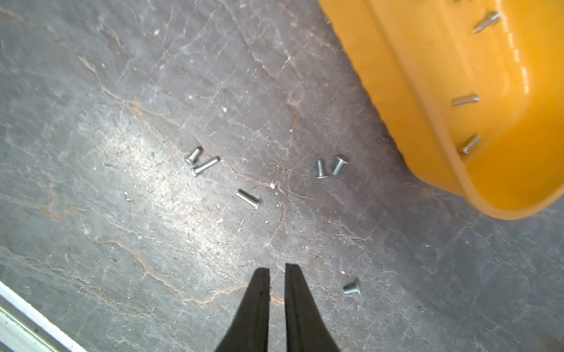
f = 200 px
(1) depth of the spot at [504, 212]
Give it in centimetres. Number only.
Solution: 13.1
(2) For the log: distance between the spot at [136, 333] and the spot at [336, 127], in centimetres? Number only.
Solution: 24.8
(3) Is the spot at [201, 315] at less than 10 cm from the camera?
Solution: no
